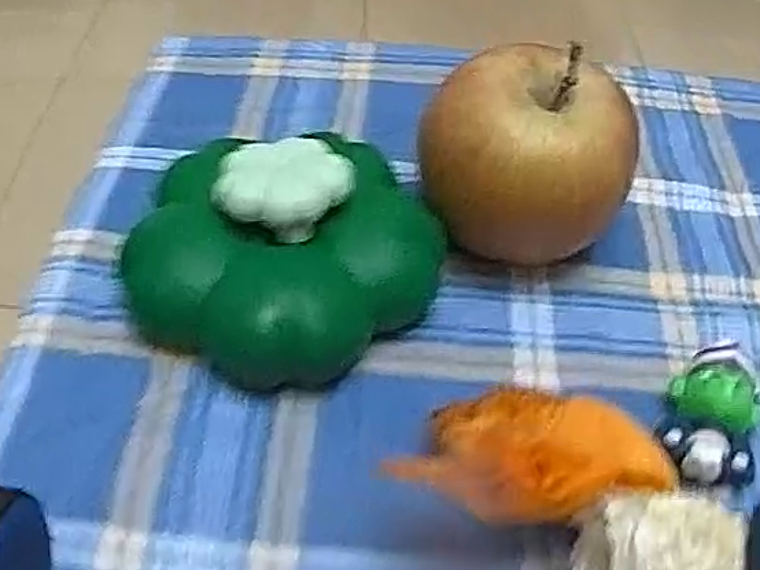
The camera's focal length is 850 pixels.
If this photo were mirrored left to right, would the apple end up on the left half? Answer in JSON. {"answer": "yes"}
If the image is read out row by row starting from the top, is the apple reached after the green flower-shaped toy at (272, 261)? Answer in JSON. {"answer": "no"}
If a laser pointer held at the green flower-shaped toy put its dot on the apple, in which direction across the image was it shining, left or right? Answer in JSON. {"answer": "right"}
